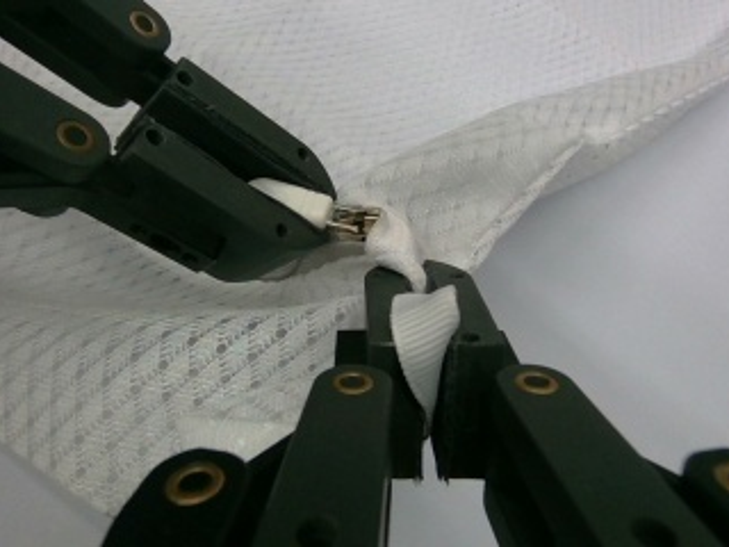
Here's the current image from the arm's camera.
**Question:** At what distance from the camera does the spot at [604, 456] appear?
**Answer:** The spot at [604, 456] sits about 54 mm away.

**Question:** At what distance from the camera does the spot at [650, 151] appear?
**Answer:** The spot at [650, 151] sits about 221 mm away.

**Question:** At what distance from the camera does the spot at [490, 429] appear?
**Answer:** The spot at [490, 429] sits about 75 mm away.

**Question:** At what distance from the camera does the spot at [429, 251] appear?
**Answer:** The spot at [429, 251] sits about 126 mm away.

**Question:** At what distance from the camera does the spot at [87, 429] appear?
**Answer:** The spot at [87, 429] sits about 128 mm away.

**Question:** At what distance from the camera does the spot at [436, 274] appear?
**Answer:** The spot at [436, 274] sits about 99 mm away.

